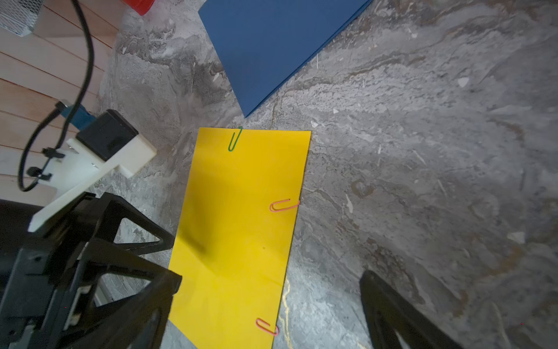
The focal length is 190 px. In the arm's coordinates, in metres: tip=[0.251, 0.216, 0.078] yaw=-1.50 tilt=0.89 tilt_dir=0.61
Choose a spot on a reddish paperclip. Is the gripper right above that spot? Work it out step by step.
Reddish paperclip: pixel (258, 319)
Where the gripper would land: (316, 262)
Offset right in the picture ≈ -0.054 m
Offset up in the picture ≈ -0.047 m
Picture right, in the arm's axes = (cos(yaw), sin(yaw)) = (cos(-1.50), sin(-1.50)) = (0.071, -0.997)
Picture up, in the arm's axes = (-sin(yaw), cos(yaw)) = (0.997, 0.071)
Move = offset right * picture right + offset up * picture up = -0.054 * (0.071, -0.997) + (-0.047) * (0.997, 0.071) = (-0.051, 0.051) m
Target = tip + move = (0.251, 0.216) + (-0.051, 0.051) = (0.200, 0.267) m
Distance to move = sqrt((-0.051)^2 + 0.051^2) = 0.072 m
Lined up (within 0.02 m)? 0.072 >= 0.02, so no
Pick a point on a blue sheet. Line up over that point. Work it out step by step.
Blue sheet: pixel (266, 35)
Where the gripper would land: (316, 262)
Offset right in the picture ≈ -0.044 m
Offset up in the picture ≈ 0.226 m
Picture right, in the arm's axes = (cos(yaw), sin(yaw)) = (cos(-1.50), sin(-1.50)) = (0.071, -0.997)
Picture up, in the arm's axes = (-sin(yaw), cos(yaw)) = (0.997, 0.071)
Move = offset right * picture right + offset up * picture up = -0.044 * (0.071, -0.997) + 0.226 * (0.997, 0.071) = (0.222, 0.060) m
Target = tip + move = (0.251, 0.216) + (0.222, 0.060) = (0.473, 0.276) m
Distance to move = sqrt(0.222^2 + 0.060^2) = 0.230 m
Lined up before moving (within 0.02 m)? 0.230 >= 0.02, so no
